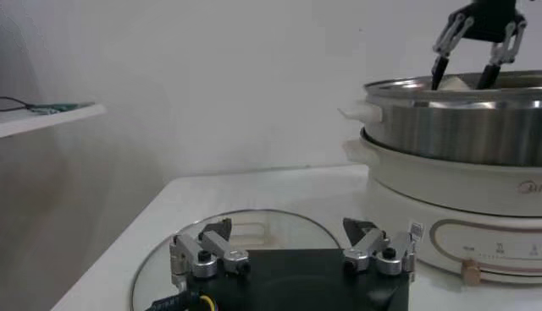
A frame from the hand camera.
> how far away is the point at 361,171 from the camera in this shot
66.9 cm
> For the log: distance between the point at 361,171 and the shiny perforated steamer at pixel 449,128?
39.6 cm
> What is the distance between the camera and the point at 456,26?
39.1 cm
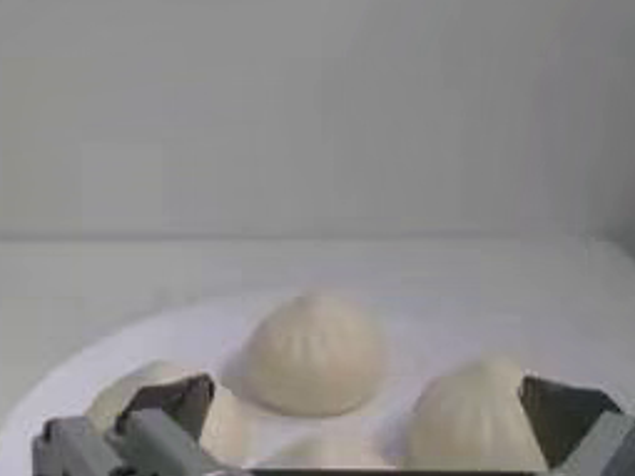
> how far away is the point at 38,255 from the camera in this shot
65.2 cm
> For the log: distance between the buns at pixel 319,355 and the point at 511,98?
32.9 cm
> What is the distance between the camera and the buns at pixel 319,355?
44.2 cm
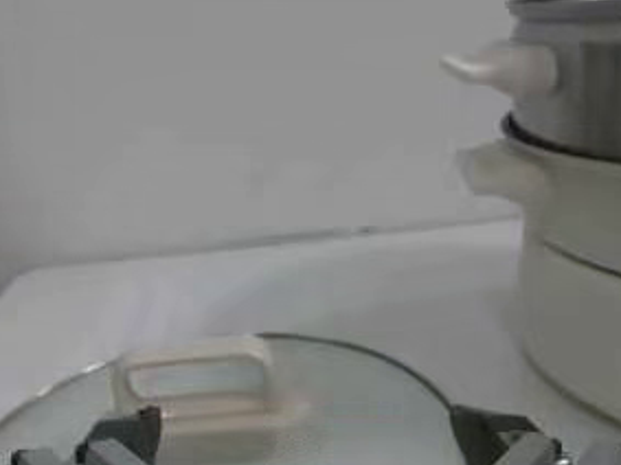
> how far away is the point at 455,20 from the camera in this shot
68.1 cm
> For the log: distance between the point at 354,266 and the cover at pixel 374,417?
24.9 cm
> What is the distance between the camera and the cover at pixel 374,417?
41.8 cm
